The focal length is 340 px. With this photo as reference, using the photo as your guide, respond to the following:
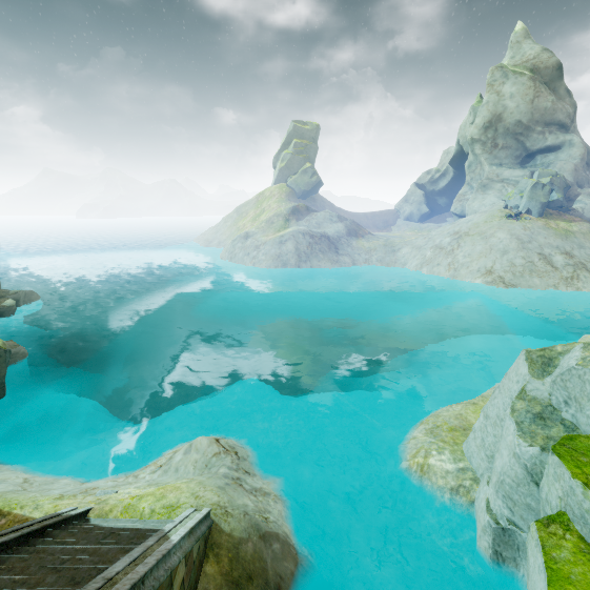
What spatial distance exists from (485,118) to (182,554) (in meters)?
59.5

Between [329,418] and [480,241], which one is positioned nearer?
[329,418]

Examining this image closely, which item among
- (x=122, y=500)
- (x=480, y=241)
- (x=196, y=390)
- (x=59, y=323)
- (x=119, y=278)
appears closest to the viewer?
(x=122, y=500)

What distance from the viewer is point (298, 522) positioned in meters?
9.09

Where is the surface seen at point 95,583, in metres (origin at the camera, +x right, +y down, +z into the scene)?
(-2.18, 3.13, 3.73)

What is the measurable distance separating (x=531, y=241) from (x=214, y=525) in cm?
4037

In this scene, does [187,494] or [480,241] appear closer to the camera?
[187,494]

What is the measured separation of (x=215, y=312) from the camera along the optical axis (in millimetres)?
37298

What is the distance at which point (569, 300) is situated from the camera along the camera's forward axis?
103 ft

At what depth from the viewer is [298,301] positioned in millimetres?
37784

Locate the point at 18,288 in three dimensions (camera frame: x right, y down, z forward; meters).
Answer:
(-53.69, -1.29, 63.35)

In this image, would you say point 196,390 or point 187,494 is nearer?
point 187,494

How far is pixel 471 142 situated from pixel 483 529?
54140mm

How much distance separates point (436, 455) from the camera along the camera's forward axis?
34.6ft

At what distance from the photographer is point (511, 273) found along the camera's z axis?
112 feet

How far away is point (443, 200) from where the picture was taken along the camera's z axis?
6693 centimetres

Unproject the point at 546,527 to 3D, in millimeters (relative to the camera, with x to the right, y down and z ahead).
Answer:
(4308, 3984, 6128)

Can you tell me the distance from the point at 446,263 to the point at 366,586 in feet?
119

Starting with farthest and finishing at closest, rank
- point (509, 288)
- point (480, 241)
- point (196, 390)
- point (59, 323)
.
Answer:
point (59, 323)
point (480, 241)
point (509, 288)
point (196, 390)

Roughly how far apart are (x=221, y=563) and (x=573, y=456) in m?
6.82

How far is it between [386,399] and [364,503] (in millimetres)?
5423

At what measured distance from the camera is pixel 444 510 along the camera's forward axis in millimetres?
9462

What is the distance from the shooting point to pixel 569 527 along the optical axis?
605 cm
